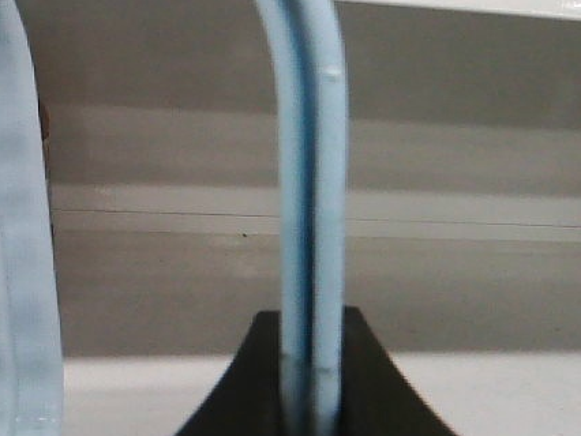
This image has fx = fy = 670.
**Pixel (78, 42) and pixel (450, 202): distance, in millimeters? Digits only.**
403

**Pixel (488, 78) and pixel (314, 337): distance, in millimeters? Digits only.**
609

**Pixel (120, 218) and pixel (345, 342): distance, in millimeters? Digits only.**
567

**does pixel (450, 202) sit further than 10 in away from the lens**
yes

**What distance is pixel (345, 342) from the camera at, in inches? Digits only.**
4.2

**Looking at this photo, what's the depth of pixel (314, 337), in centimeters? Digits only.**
9.4

